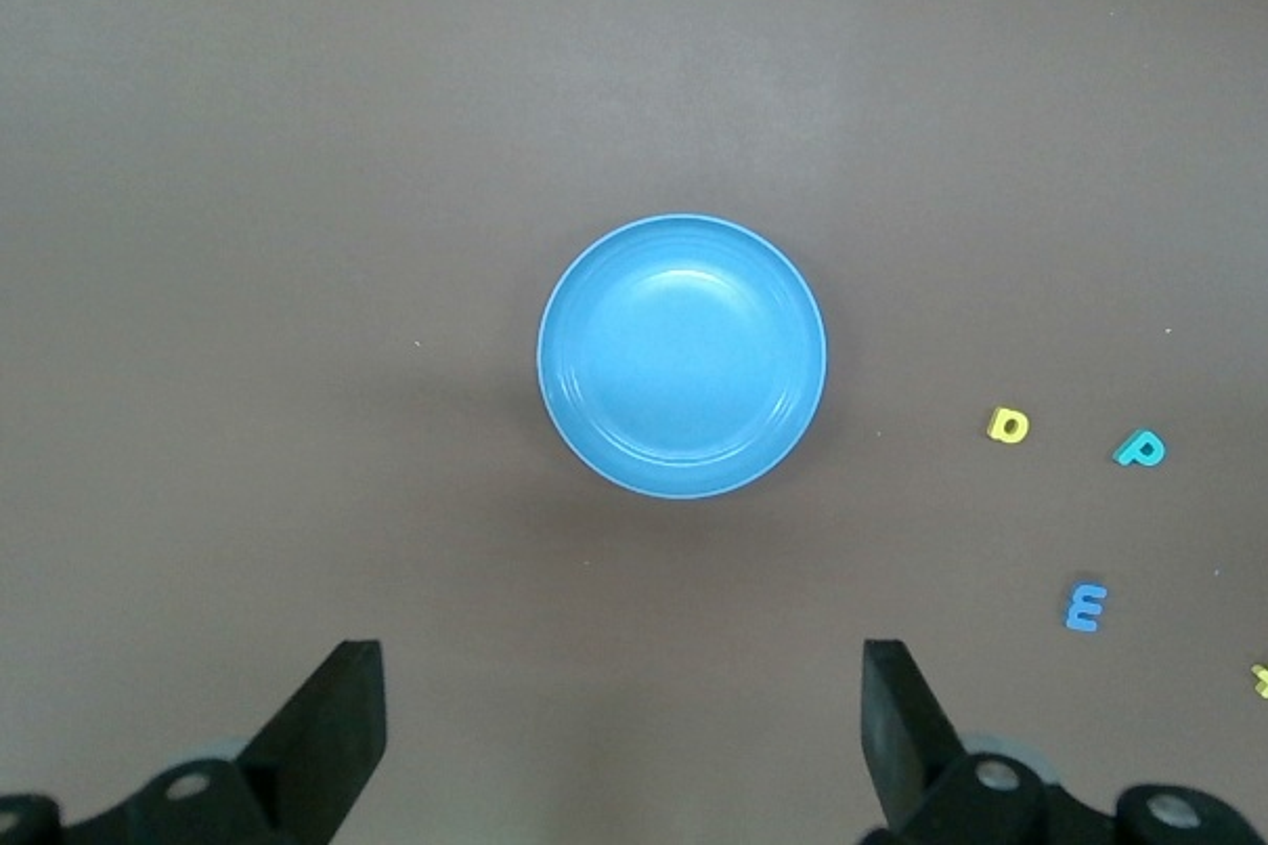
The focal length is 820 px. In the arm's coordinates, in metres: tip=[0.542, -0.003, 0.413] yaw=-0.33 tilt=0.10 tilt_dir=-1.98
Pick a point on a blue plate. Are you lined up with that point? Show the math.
Blue plate: at (682, 330)
Spot straight below the gripper: (666, 331)
Offset right in the picture ≈ 0.010 m
Offset up in the picture ≈ 0.000 m
Picture right, in the arm's axes = (cos(yaw), sin(yaw)) = (cos(-0.33), sin(-0.33)) = (0.946, -0.324)
Picture up, in the arm's axes = (-sin(yaw), cos(yaw)) = (0.324, 0.946)
Move = offset right × picture right + offset up × picture up = 0.010 × (0.946, -0.324) + 0.000 × (0.324, 0.946) = (0.009, -0.003) m
Goal = tip + move = (0.542, -0.003) + (0.009, -0.003) = (0.551, -0.006) m
Distance to move = √(0.009² + (-0.003)²) = 0.009 m
Lined up (within 0.02 m)? 0.009 < 0.02, so yes
